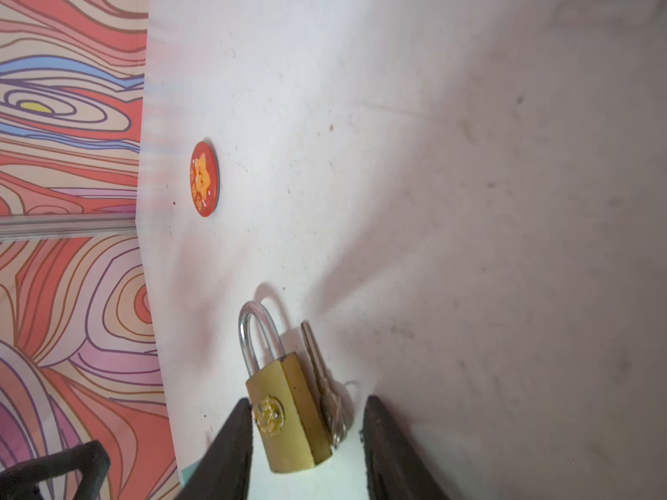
the point at 295,197 vs the point at 207,390 nearer camera:
point at 295,197
the point at 449,151 distance from viewpoint (m):
0.072
distance camera to the point at 133,89 (m):
0.400
the point at 503,379 camera distance (m):
0.068
depth to the point at 320,157 (m):
0.107
Euclidean the point at 133,89–the point at 449,151 (m):
0.510
